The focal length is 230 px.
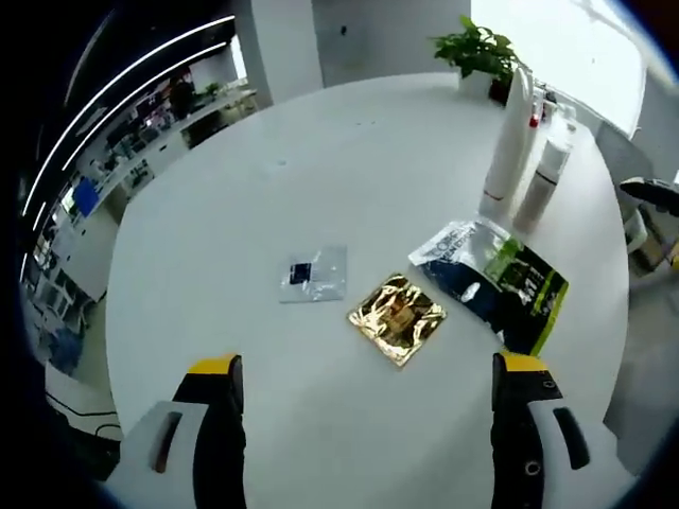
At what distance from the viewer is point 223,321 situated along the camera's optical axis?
0.627 feet

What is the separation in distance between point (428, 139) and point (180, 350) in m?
0.506

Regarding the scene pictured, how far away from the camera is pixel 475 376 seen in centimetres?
14.6

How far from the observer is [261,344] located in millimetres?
177

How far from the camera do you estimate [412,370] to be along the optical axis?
0.157m

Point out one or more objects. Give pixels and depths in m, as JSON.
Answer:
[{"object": "gold foil sachet", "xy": [398, 318], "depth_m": 0.183}]

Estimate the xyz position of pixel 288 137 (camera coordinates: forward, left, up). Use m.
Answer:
(0.436, 0.169, 0.283)

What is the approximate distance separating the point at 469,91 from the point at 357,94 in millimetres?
444

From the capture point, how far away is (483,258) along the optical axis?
205 mm

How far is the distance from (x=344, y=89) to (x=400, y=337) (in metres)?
0.954

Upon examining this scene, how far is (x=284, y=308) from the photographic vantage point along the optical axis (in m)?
0.197

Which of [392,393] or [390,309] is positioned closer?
[392,393]

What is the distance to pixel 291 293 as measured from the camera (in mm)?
206

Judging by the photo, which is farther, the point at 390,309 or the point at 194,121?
the point at 194,121

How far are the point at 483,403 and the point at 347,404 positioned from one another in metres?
0.108

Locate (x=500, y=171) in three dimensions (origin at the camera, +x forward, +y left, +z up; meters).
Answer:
(0.188, -0.144, 0.094)

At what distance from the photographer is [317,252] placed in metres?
0.231

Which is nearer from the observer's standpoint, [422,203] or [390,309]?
[390,309]
